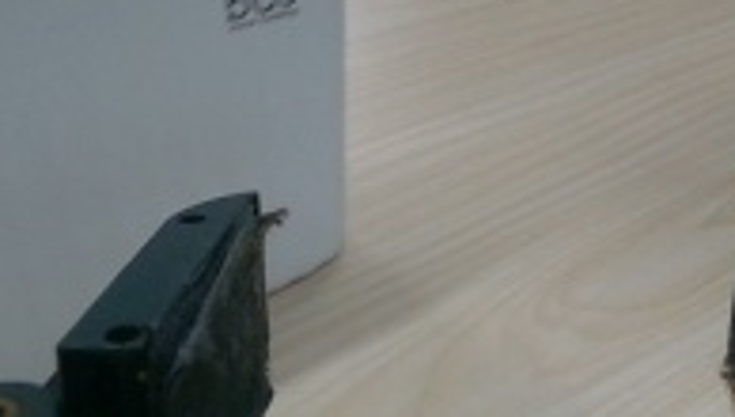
(1) Along the viewing direction, how far away is the matte white plastic holder at (20, 115) in inches?
Solution: 7.0 in
(2) dist point (157, 320) to the matte white plastic holder at (20, 115) in inches?
Solution: 4.8 in
(3) How far is point (653, 297) from me, looking through this camera in inches?
Solution: 10.0 in
(4) Compare the depth of point (441, 96) and point (157, 54). Which is farther?
Solution: Point (441, 96)
(5) Depth of point (24, 221) minus depth of point (157, 320) in inches?
Solution: 4.7 in
